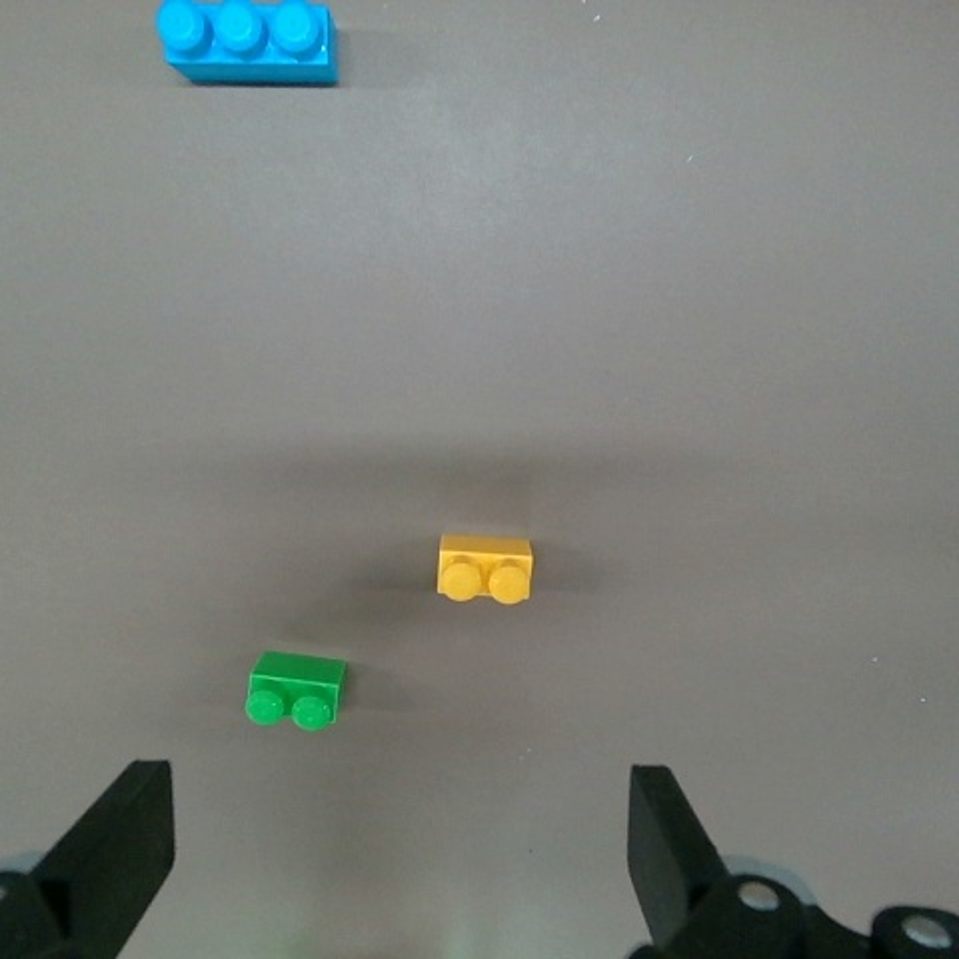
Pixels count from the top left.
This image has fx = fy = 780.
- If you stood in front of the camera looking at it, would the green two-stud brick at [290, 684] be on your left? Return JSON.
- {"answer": "no"}
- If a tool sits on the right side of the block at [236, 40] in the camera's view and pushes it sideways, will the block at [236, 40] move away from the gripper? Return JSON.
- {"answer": "yes"}
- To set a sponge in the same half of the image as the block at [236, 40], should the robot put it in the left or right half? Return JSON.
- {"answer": "left"}
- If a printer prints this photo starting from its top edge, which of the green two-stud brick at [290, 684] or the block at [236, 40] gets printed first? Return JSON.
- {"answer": "the block"}
